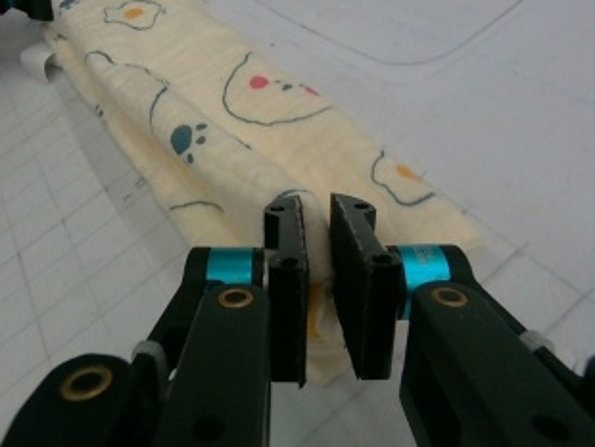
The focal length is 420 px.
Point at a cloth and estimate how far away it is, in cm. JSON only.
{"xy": [164, 68], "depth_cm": 19.5}
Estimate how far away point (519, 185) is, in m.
0.13
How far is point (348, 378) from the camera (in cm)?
11.4
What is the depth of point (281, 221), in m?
0.09
